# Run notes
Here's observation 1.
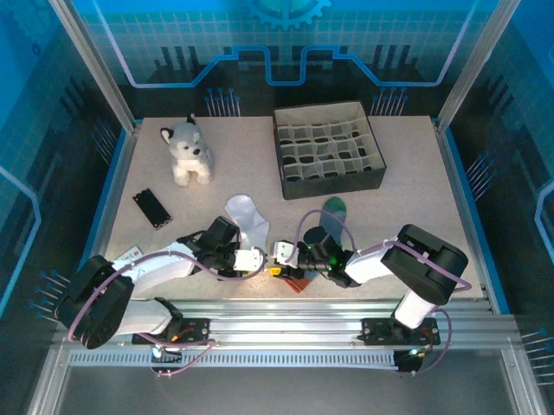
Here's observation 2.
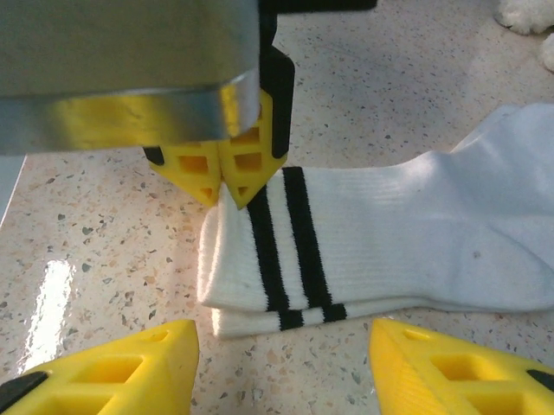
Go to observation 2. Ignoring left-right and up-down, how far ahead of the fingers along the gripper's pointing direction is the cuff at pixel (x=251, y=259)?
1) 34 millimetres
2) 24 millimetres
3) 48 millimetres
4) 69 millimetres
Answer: 3
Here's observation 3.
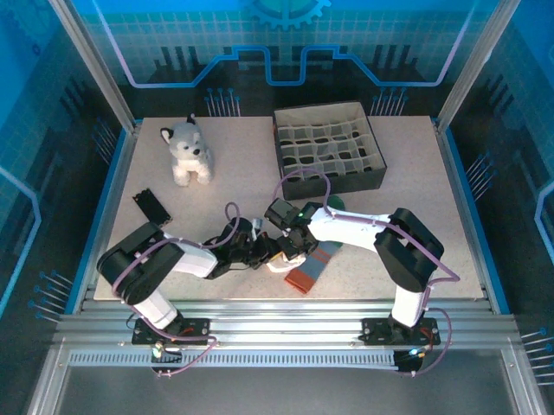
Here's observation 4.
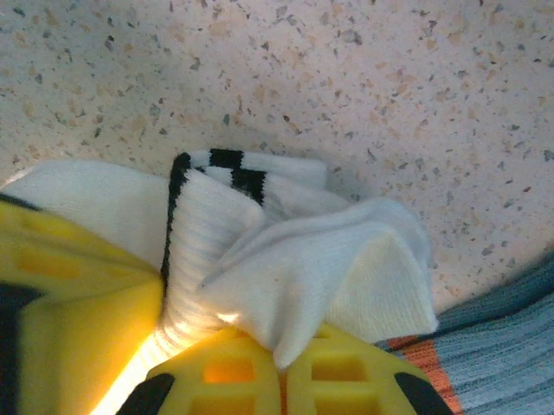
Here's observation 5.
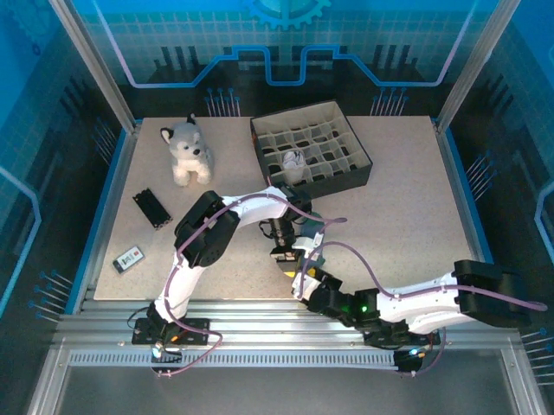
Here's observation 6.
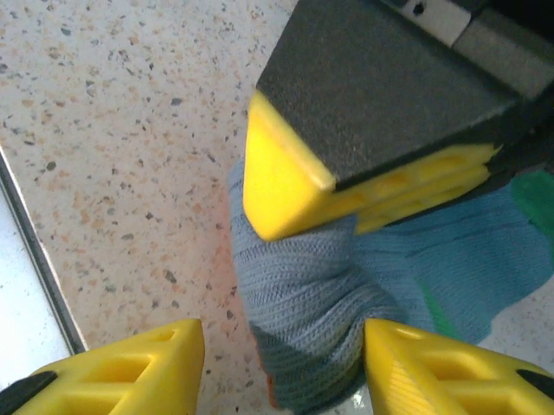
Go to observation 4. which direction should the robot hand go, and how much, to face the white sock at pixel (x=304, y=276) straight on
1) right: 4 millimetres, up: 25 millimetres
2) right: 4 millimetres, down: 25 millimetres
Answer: 1
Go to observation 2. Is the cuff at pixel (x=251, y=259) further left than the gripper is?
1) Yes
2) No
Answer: 1
